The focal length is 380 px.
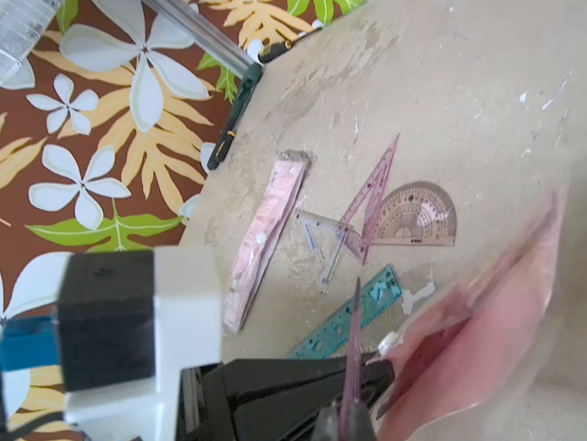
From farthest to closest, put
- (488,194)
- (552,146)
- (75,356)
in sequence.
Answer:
(488,194)
(552,146)
(75,356)

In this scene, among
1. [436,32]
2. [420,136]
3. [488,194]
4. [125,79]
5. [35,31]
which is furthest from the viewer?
[125,79]

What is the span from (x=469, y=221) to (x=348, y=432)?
0.226 m

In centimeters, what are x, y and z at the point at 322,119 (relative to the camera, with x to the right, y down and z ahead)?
(4.3, -12.9, 51.2)

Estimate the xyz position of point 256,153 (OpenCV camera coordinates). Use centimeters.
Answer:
(-5.7, -10.4, 63.9)

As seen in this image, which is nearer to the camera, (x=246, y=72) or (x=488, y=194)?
(x=488, y=194)

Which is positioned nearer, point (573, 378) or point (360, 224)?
point (573, 378)

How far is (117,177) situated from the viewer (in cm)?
75.2

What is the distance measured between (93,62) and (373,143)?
582mm

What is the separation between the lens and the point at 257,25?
2.506 feet

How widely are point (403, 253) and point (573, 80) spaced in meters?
0.171

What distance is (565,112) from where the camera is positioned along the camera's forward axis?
24.3cm

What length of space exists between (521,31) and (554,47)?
0.040 metres

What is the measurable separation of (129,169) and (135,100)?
125 millimetres

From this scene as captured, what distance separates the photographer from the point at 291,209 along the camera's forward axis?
1.573ft

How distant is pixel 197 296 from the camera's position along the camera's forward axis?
112mm

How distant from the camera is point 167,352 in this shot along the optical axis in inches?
4.46

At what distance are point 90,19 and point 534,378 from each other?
2.745ft

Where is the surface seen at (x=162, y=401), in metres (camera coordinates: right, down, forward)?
(-0.038, 0.050, 0.119)

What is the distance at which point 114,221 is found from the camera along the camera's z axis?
749 millimetres

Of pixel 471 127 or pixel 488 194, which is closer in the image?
pixel 488 194

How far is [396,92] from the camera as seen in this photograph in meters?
0.404

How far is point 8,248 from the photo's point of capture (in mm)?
663
